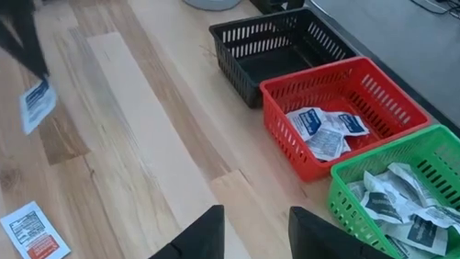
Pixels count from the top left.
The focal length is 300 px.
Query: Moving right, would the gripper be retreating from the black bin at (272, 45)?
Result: No.
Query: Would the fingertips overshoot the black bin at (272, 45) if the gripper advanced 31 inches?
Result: Yes.
